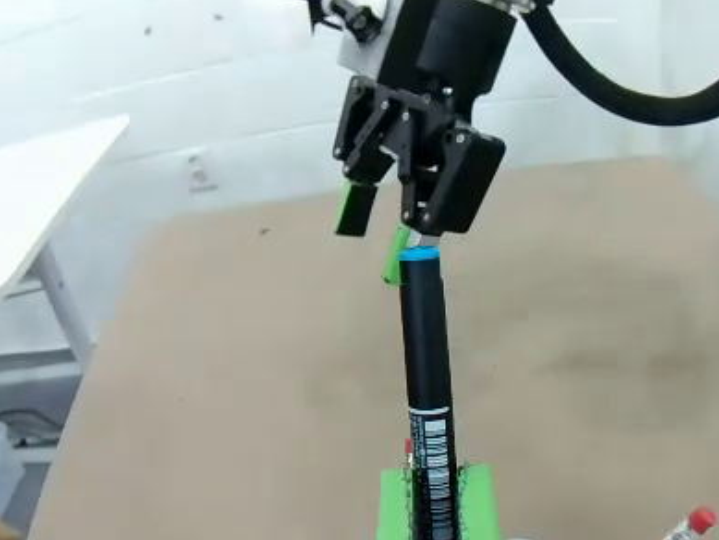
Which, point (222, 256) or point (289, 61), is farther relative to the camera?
point (289, 61)

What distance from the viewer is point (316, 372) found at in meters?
0.473

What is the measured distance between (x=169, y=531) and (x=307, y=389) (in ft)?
0.459

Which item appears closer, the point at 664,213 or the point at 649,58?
the point at 664,213

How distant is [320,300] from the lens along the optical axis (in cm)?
54.8

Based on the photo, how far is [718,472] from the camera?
34.7 cm

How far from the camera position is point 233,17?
1.437m

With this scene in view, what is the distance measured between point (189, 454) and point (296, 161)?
1.269 metres

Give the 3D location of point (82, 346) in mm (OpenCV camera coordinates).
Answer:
(-432, 112, 977)

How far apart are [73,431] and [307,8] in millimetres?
338

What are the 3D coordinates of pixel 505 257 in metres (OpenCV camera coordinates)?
(0.125, -0.011, 0.568)

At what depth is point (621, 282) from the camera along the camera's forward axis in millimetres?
517

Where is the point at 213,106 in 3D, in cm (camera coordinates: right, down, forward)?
(-35.0, -39.2, 154.8)

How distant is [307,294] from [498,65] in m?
0.270

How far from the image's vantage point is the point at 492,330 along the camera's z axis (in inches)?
19.21

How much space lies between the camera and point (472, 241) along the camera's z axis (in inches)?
23.54

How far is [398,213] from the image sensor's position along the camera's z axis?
0.655 m

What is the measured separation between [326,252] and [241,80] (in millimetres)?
1035

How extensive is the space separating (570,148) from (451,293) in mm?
1185

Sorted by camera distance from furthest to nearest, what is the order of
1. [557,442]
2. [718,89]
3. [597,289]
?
[597,289] > [557,442] > [718,89]

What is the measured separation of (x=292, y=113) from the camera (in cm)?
156.4

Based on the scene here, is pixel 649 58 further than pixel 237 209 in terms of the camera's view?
Yes

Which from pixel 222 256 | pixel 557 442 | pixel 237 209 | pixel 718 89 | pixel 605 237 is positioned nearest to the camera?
pixel 718 89
